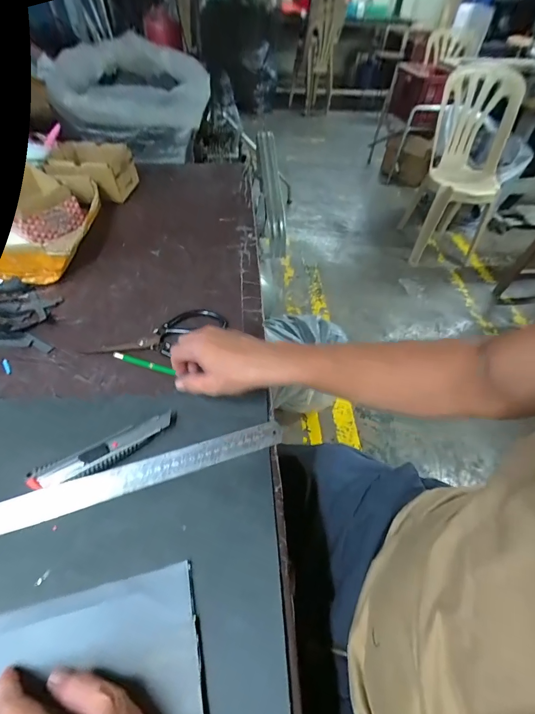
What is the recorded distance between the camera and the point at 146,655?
0.945 ft

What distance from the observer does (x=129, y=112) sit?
1.015m

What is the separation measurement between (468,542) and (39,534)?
40.7 cm

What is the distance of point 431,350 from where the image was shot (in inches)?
14.60

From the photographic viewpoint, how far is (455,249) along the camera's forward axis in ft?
7.474

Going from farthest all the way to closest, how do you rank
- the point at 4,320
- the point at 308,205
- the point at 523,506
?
the point at 308,205
the point at 4,320
the point at 523,506

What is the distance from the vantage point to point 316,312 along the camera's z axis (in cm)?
177.8

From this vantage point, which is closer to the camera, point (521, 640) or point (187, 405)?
point (521, 640)

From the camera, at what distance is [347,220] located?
97.20 inches

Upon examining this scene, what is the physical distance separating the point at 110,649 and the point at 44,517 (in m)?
0.146

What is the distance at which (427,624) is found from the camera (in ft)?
0.846

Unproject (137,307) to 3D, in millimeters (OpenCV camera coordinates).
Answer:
(-227, -87, 590)

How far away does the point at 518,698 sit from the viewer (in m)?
0.191

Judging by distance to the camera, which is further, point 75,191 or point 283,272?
point 283,272

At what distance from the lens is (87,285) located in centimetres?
61.1

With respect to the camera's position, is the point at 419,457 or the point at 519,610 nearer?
the point at 519,610

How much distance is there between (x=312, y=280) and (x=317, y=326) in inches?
23.93

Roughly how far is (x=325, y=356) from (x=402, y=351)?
8.7 cm

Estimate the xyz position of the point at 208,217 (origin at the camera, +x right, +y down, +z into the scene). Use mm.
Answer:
(-140, -330, 800)

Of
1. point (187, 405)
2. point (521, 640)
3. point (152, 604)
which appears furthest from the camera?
point (187, 405)

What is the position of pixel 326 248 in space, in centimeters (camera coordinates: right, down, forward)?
(38.1, -70.7, 219.2)

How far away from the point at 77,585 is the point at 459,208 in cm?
269.8

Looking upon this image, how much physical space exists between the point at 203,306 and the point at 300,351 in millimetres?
258
